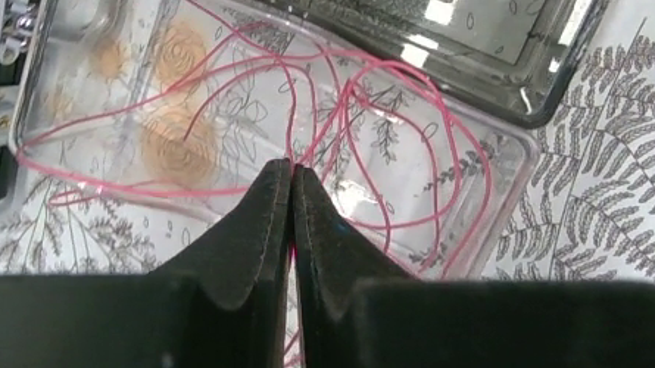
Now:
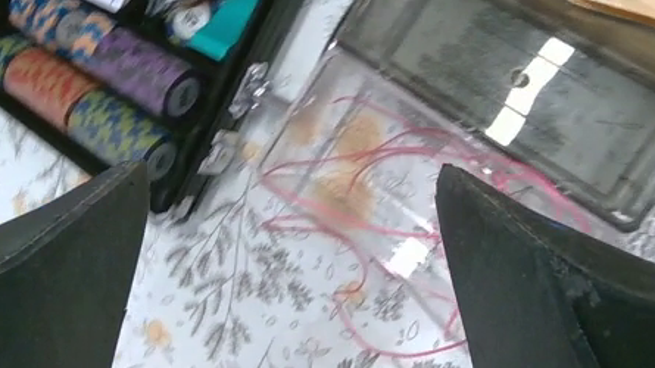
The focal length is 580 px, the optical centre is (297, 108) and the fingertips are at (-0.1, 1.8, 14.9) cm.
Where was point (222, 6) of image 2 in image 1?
out of view
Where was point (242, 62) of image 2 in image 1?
out of view
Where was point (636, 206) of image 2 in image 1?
[553, 73]
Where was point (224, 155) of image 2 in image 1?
[4, 120]
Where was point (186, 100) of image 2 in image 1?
out of view
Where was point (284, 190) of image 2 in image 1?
[107, 142]
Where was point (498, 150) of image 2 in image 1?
[349, 39]
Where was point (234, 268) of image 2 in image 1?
[74, 255]
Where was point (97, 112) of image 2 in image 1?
out of view
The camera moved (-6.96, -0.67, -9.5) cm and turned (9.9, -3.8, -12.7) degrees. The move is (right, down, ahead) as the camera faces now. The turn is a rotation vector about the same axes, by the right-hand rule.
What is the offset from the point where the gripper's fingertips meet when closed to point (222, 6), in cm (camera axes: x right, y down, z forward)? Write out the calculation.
In image 1: out of view, so can't triangulate
Depth by eye ≈ 36.9 cm
Right of the camera = (x - centre x) · depth / focal length = (222 - 297) · 36.9 / 580 = -4.8 cm
Down from the camera = (y - centre y) · depth / focal length = (6 - 108) · 36.9 / 580 = -6.5 cm
Offset = (right, down, depth) - fingertips = (-4.8, -6.5, 36.9) - (-0.1, 1.8, 14.9) = (-4.7, -8.3, 22.0) cm
If I closed now, would that point be between the fingertips? no
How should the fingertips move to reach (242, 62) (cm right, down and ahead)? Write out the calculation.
In image 1: out of view, so can't triangulate
Depth by eye ≈ 34.4 cm
Right of the camera = (x - centre x) · depth / focal length = (242 - 297) · 34.4 / 580 = -3.3 cm
Down from the camera = (y - centre y) · depth / focal length = (62 - 108) · 34.4 / 580 = -2.7 cm
Offset = (right, down, depth) - fingertips = (-3.3, -2.7, 34.4) - (-0.1, 1.8, 14.9) = (-3.2, -4.5, 19.5) cm
If I closed now, would that point be between the fingertips? no
